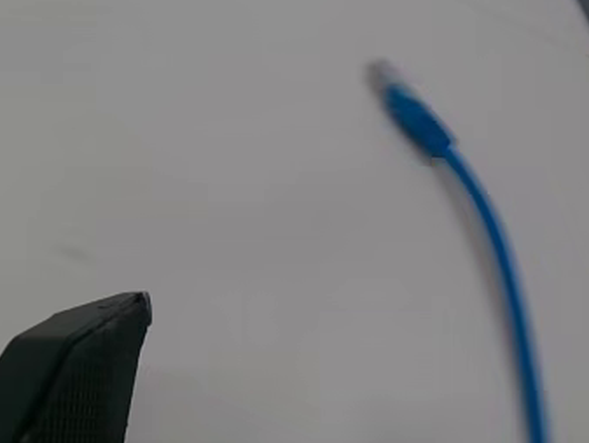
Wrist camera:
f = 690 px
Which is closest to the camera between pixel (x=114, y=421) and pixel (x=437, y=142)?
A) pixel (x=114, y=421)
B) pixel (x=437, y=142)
A
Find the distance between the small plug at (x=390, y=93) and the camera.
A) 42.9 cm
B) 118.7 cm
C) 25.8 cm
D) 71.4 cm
C
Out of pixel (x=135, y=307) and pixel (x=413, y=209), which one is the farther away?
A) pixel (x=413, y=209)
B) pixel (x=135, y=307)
A
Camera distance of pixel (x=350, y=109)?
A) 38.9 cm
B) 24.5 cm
B
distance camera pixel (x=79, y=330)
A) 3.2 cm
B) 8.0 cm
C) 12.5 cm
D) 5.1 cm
B
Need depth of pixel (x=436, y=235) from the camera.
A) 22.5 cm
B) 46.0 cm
A
